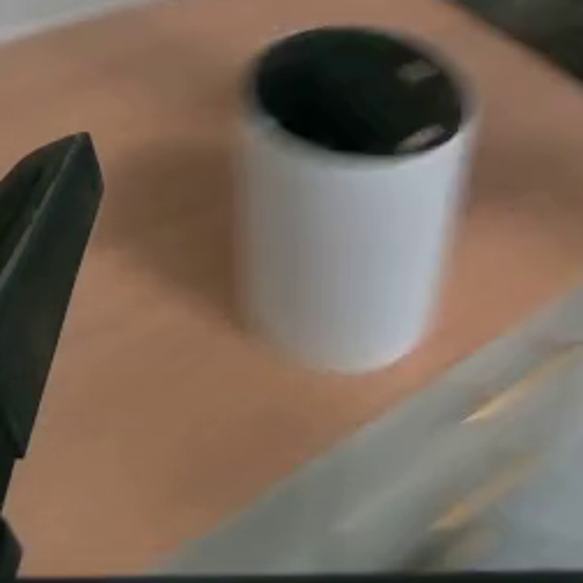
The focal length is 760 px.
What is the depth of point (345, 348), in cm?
50.6
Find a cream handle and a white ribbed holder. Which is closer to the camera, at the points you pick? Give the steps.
Cream handle: pixel (510, 396), depth ~ 71.6 cm
White ribbed holder: pixel (345, 213), depth ~ 41.3 cm
Comparison: 41.3 < 71.6
Closer to the camera: white ribbed holder
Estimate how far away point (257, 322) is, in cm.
55.2
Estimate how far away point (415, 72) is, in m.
0.479
